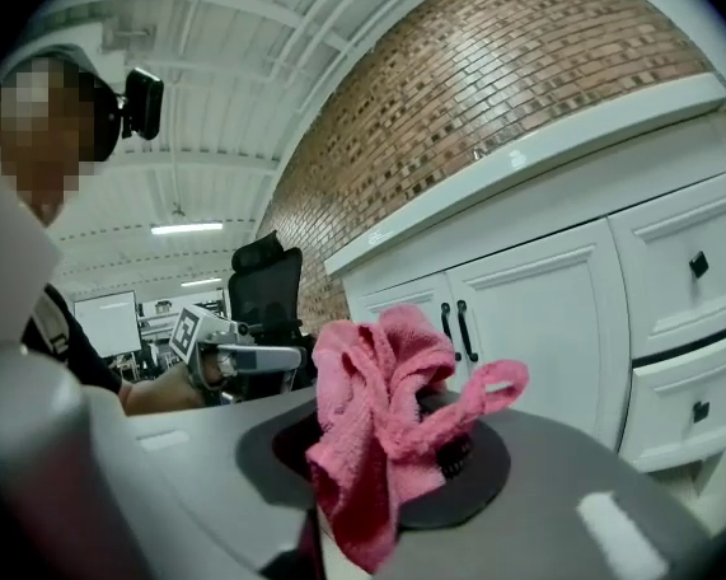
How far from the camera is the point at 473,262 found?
1.022 ft

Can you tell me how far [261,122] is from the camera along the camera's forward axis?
5.282ft

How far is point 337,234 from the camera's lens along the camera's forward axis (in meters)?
1.39

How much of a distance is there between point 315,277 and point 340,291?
0.40 metres

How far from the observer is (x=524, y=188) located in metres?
0.22

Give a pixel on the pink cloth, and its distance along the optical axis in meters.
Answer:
[382, 411], 0.077 meters

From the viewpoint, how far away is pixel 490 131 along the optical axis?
53.4 centimetres

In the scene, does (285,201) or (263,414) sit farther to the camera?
(285,201)

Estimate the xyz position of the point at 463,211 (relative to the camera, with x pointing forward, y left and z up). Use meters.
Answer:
(0.308, -0.181, 0.143)

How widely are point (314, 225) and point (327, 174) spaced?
0.45 metres

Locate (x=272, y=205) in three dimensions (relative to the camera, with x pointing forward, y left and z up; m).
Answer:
(2.494, 1.298, 1.197)

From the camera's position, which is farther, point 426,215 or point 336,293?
point 336,293

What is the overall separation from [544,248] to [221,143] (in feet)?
9.80

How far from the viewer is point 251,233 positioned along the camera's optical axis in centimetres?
359.4

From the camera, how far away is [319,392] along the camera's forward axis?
82mm

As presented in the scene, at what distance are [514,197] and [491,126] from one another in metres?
0.64

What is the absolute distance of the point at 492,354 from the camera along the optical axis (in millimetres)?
304

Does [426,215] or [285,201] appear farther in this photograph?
[285,201]
